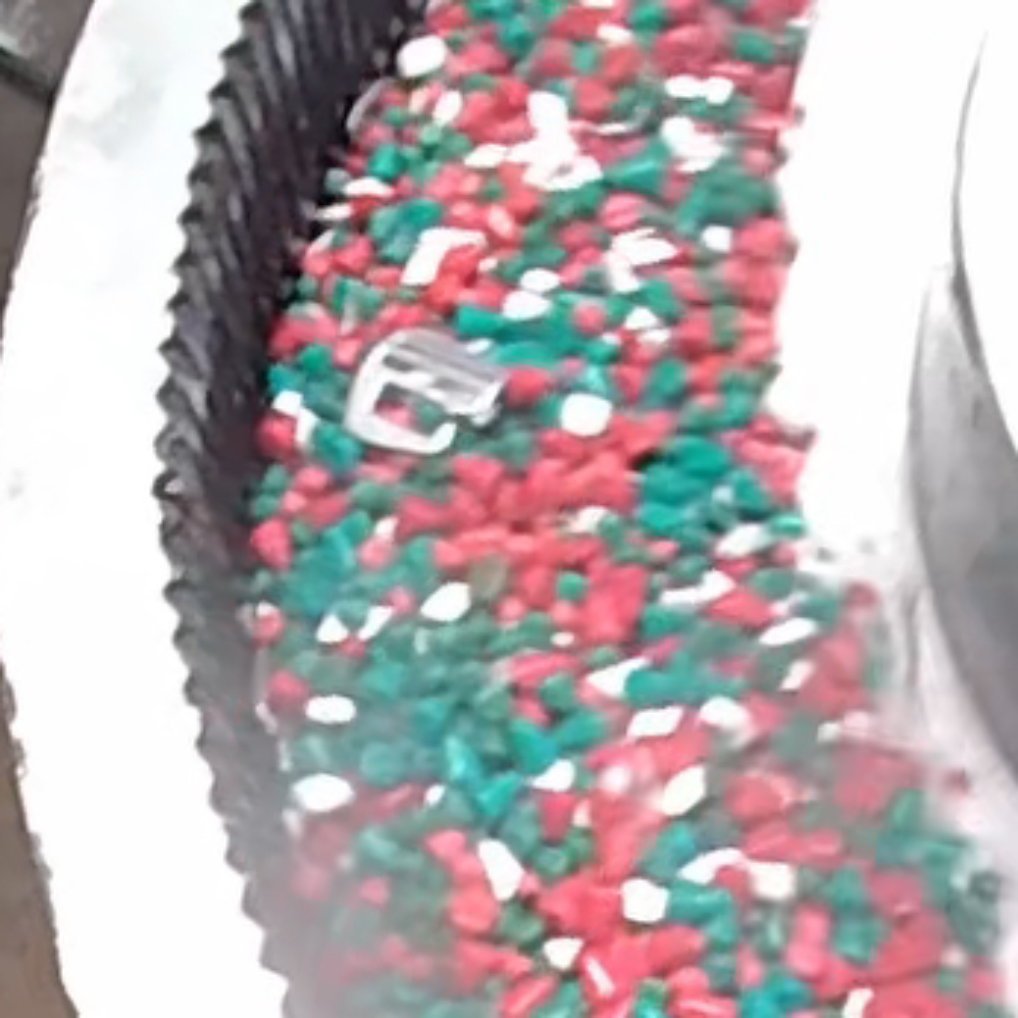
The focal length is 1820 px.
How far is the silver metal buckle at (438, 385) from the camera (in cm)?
60.6
